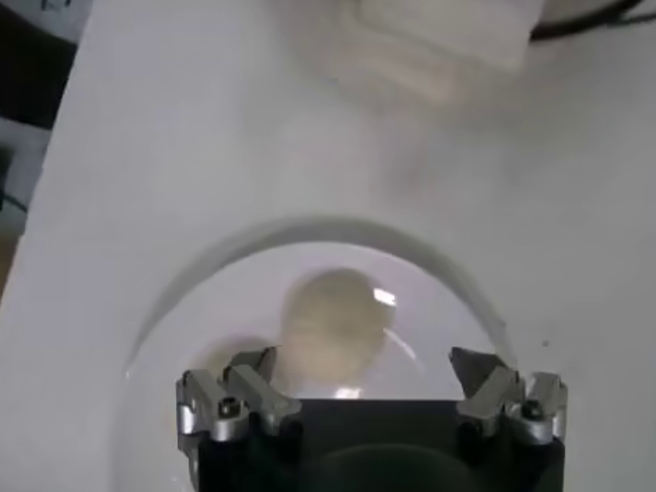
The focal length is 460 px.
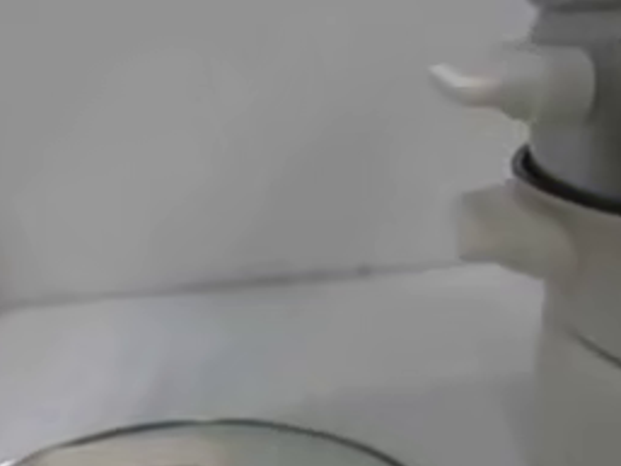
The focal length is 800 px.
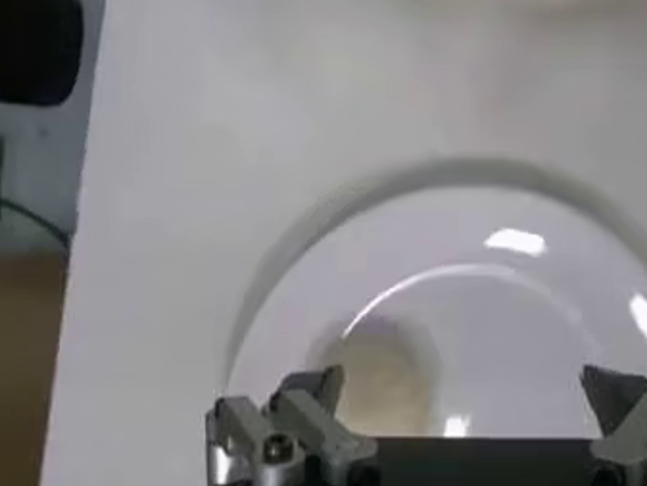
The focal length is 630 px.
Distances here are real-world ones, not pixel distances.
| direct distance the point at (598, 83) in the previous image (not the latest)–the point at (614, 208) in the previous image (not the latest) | 4.1 cm |
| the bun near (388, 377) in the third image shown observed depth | 40.9 cm |
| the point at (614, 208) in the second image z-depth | 27.8 cm |
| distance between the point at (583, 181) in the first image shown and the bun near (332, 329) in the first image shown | 24.8 cm |
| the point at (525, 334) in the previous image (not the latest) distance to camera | 54.6 cm |
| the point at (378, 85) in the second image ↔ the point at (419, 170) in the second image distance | 7.6 cm |
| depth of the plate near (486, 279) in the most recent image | 40.5 cm |
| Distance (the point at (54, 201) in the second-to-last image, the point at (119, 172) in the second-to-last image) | 6.4 cm |
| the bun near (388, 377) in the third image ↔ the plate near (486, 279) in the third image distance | 9.0 cm |
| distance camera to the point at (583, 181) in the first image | 38.1 cm |
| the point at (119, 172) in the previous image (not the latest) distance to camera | 66.5 cm |
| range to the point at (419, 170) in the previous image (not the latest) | 67.2 cm |
